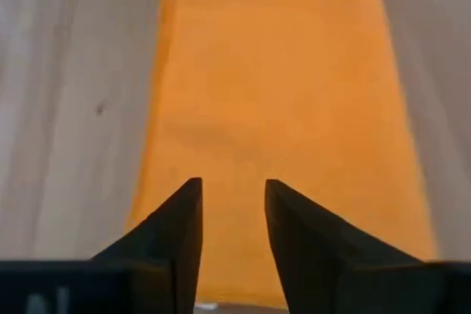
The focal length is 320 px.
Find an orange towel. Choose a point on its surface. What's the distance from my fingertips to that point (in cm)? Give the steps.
Where the fingertips would meet: at (240, 191), depth ≈ 10.9 cm
Orange towel: at (279, 102), depth ≈ 18.9 cm
Forward = object depth - fingertip depth = 18.9 - 10.9 = 8.0 cm
Right of the fingertips ≈ 3.1 cm
Down from the fingertips ≈ -4.0 cm
Total distance = sqrt(forward^2 + right^2 + down^2) = sqrt(8.0^2 + 3.1^2 + (-4.0)^2) = 9.5 cm
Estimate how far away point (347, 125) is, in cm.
17.8
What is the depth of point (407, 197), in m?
0.16
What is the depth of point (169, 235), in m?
0.06
